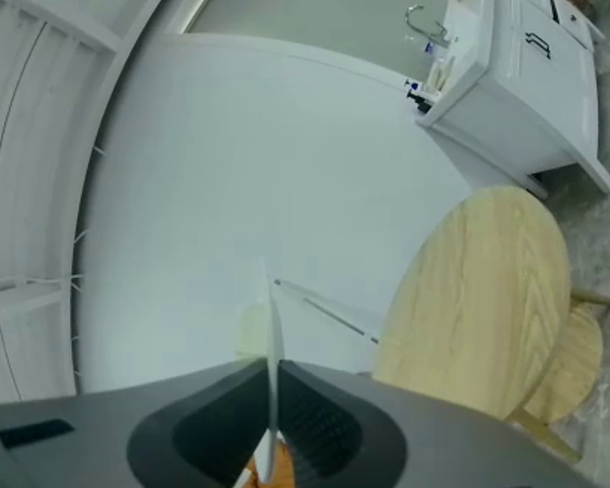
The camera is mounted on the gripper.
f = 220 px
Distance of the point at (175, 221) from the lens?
Around 118.3 centimeters.
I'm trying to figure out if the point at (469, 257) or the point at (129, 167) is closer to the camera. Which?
The point at (469, 257).
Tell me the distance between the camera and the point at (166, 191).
Around 117.4 centimeters.
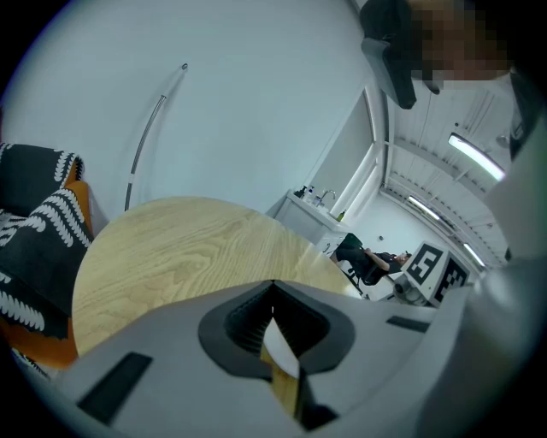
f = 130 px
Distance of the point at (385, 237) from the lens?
Around 418.4 centimeters.
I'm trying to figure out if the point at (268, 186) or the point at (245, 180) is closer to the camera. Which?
The point at (245, 180).
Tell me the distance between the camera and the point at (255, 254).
Around 26.5 centimeters.
